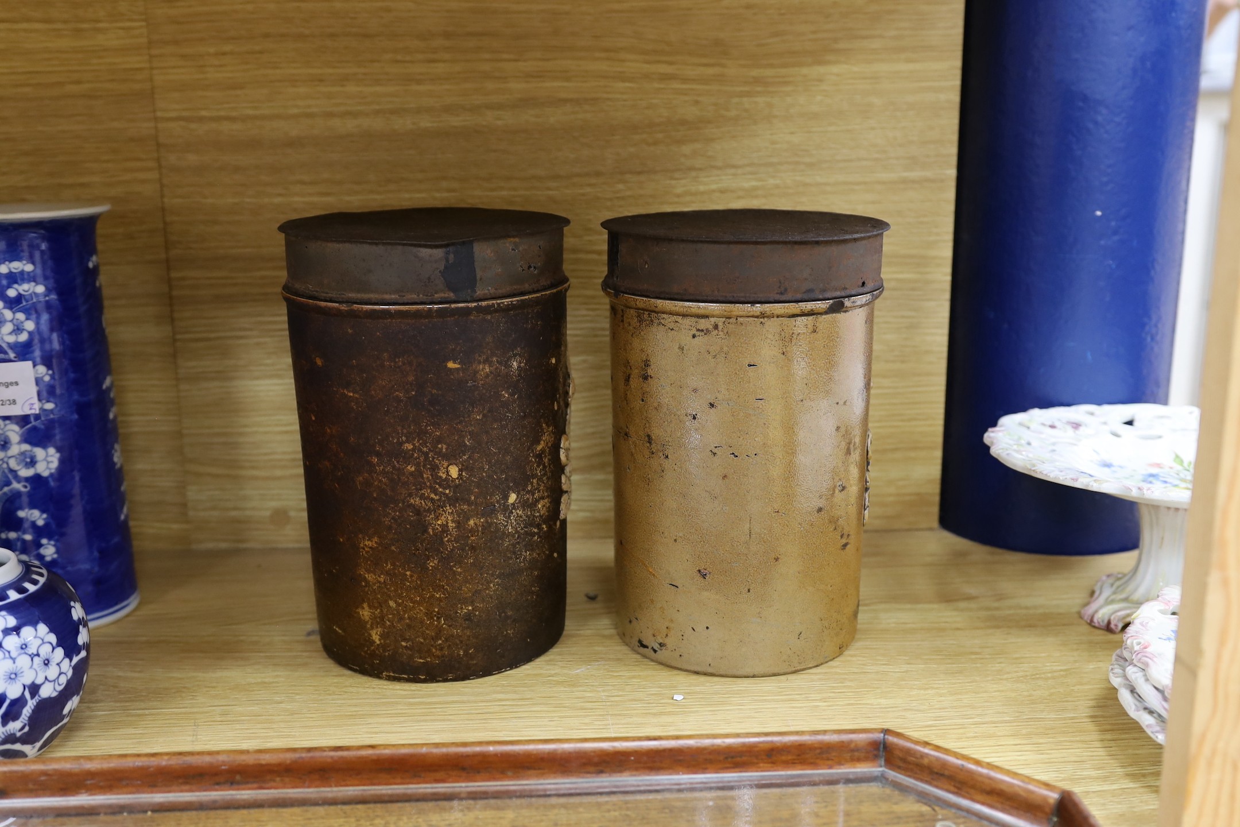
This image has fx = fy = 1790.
**Need to know how long the metal lid on cream canister at column 744, row 254 is before moving on. I need it in millimeters. A rough figure will do.**
I'd say 158 millimetres.

**Looking at the picture, what's the actual width of the brown stoneware canister at column 433, row 435, in millimeters? A rough figure will do.**
roughly 155 millimetres

**What would you say the width of the cream stoneware canister at column 740, row 433 is, in millimeters? A rough figure will do.**
151 millimetres wide.

**Do you think the rusty tin lid at column 423, row 254 or the brown stoneware canister at column 433, row 435 is bigger in real life?**
my pick is the brown stoneware canister

**Looking at this picture, how long is the cream stoneware canister at column 740, row 433, in millimeters? A rough figure will do.**
I'd put the cream stoneware canister at column 740, row 433 at 277 millimetres.

